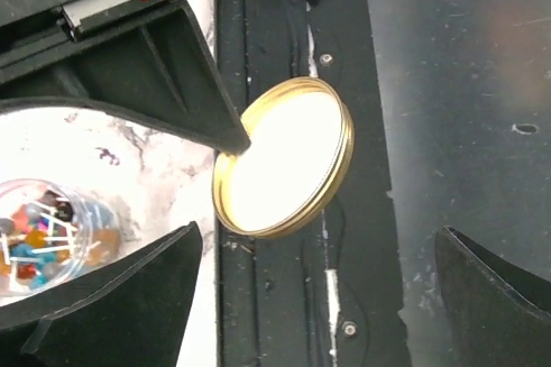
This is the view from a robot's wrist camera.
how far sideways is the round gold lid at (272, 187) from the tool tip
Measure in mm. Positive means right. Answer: -25
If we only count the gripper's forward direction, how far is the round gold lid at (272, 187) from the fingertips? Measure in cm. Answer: 5.5
